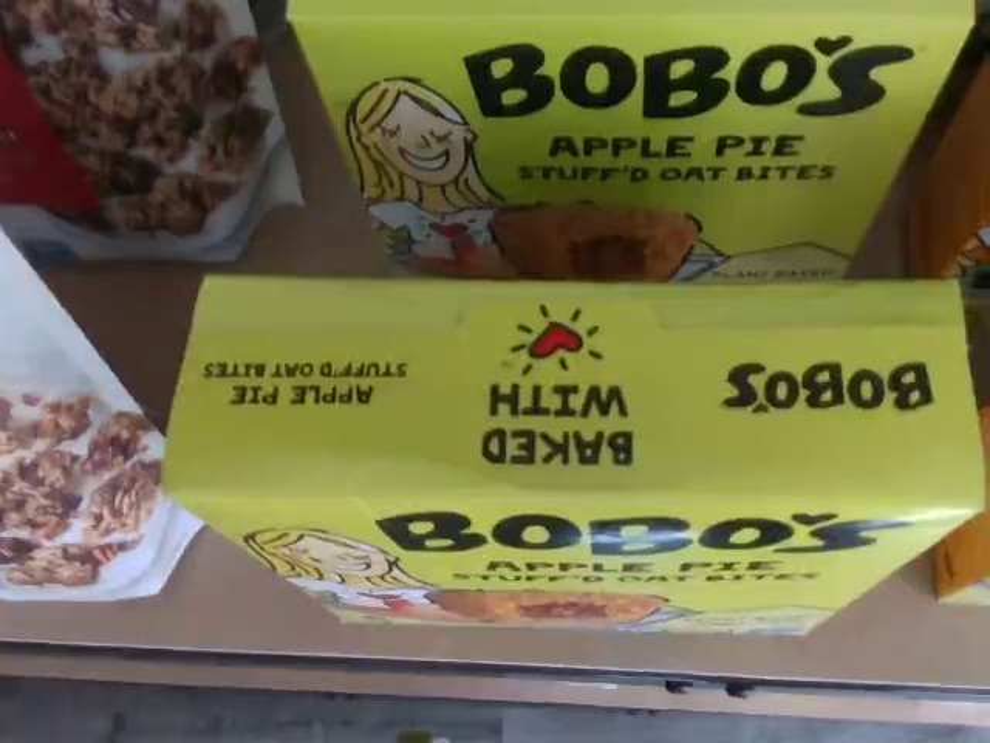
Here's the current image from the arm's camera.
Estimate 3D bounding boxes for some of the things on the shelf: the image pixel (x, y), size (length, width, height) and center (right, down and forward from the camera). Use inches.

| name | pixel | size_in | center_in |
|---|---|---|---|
| yellow-green snack box | [559, 454] | [5.9, 2.3, 6.1] | [0.8, 1.3, 9.8] |

